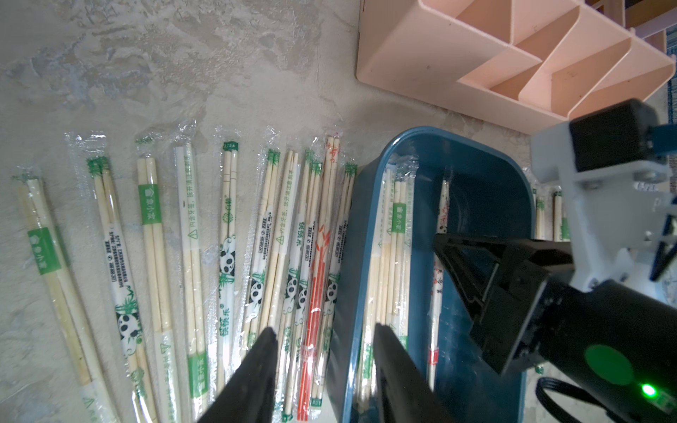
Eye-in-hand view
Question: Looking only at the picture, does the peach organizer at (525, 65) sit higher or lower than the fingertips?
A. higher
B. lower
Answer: A. higher

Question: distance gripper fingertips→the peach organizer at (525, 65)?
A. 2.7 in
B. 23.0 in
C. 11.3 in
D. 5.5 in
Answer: C. 11.3 in

